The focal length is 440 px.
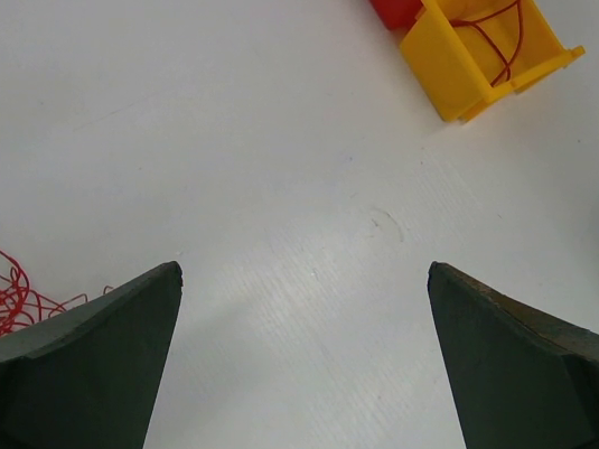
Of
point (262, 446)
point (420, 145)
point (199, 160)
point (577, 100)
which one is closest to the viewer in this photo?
point (262, 446)

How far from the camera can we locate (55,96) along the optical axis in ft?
1.245

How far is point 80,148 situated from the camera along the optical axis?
1.232ft

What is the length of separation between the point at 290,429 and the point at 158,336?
0.918 ft

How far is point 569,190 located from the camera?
487mm

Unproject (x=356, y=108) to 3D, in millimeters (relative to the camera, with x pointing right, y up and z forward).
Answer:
(58, 118, 445)

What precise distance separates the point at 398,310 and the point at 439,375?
0.072 m

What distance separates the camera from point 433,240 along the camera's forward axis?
435mm

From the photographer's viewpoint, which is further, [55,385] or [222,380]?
[222,380]

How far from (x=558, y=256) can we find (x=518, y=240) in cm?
5.1

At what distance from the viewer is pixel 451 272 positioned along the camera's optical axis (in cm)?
12.9

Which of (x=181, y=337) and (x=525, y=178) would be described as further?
(x=525, y=178)

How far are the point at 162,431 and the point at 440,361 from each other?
0.251 m

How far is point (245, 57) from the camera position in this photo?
0.428 metres

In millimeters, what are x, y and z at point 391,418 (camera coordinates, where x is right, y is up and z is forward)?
(82, -173, 389)

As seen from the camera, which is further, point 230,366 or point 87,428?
point 230,366

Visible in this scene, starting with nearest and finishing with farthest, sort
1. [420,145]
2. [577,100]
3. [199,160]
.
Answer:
[199,160]
[420,145]
[577,100]

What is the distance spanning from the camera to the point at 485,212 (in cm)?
45.5

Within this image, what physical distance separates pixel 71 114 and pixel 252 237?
0.619 ft

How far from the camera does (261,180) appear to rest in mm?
406

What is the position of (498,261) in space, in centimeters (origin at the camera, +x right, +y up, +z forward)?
(20.6, -3.8, 44.7)

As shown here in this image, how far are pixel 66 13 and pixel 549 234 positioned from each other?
0.527 metres

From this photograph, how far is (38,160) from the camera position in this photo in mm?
366
